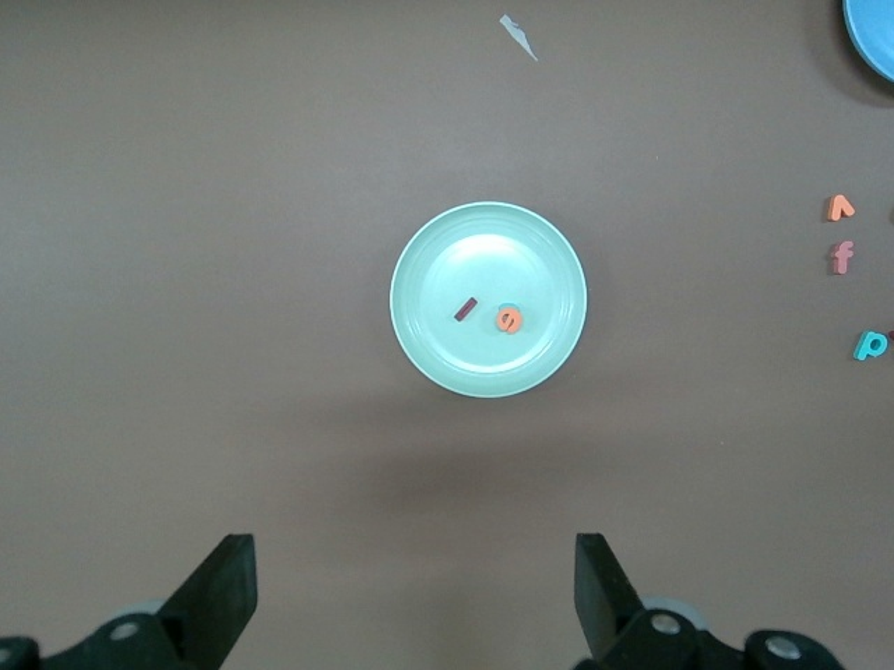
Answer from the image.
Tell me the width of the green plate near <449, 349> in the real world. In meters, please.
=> Roughly 0.198 m
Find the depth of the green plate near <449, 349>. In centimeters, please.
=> Roughly 56.7 cm
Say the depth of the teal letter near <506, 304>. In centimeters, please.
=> Roughly 56.0 cm
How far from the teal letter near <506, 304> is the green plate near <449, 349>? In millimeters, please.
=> Roughly 75 mm
